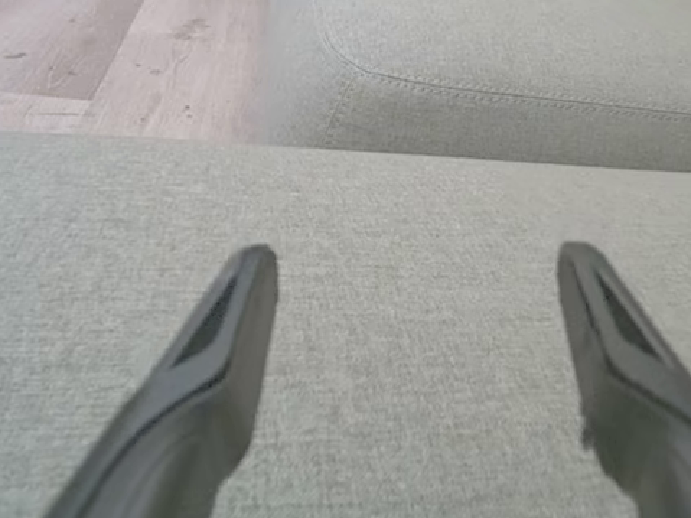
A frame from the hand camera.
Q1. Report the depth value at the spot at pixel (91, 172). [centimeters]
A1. Around 27.7 centimeters

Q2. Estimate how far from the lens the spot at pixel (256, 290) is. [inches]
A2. Around 3.8 inches

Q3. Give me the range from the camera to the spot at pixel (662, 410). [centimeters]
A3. Around 7.2 centimeters

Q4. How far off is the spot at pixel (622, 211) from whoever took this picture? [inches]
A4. Around 11.7 inches

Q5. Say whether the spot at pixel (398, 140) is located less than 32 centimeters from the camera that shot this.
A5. No

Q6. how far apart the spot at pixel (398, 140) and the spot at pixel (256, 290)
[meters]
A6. Around 0.423 meters

